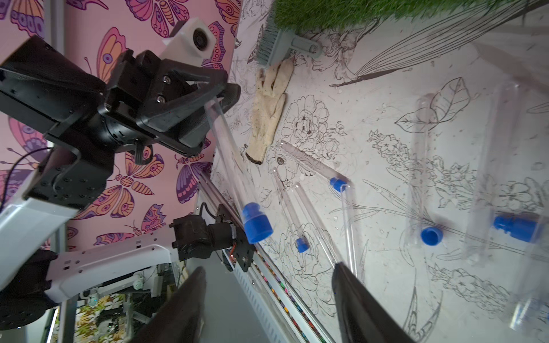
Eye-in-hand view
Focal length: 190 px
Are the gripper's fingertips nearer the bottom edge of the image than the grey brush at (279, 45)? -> Yes
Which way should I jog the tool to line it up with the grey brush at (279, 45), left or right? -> Right
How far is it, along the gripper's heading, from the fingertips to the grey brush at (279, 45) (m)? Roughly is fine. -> 0.40m
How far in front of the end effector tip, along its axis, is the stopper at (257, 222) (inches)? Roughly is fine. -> 1in
